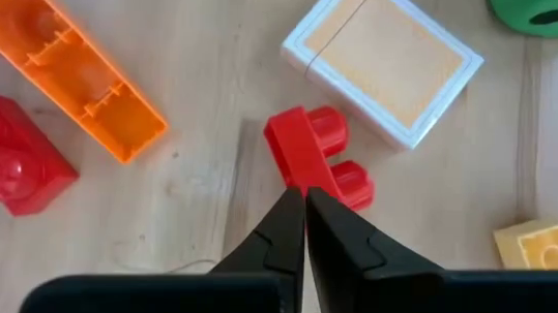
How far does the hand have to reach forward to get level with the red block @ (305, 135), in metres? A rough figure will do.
0.06 metres
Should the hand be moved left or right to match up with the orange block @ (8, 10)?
left
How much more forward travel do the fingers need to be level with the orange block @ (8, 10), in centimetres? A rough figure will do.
7 centimetres
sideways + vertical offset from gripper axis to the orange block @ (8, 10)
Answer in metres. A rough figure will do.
left: 0.13 metres, up: 0.06 metres
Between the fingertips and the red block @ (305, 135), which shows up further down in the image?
the fingertips
